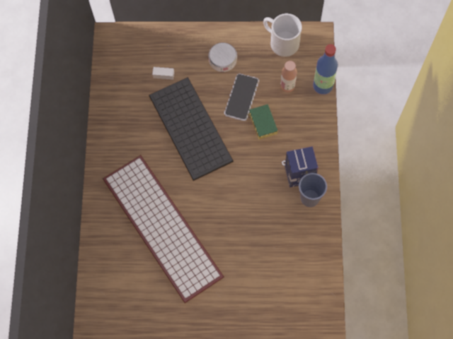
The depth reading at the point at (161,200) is 2.4 meters.
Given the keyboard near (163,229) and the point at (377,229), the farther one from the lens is the point at (377,229).
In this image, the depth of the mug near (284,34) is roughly 2.6 meters.
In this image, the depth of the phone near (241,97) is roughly 2.5 meters.
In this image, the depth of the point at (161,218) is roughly 2.4 meters.
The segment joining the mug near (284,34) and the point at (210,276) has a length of 0.8 meters.
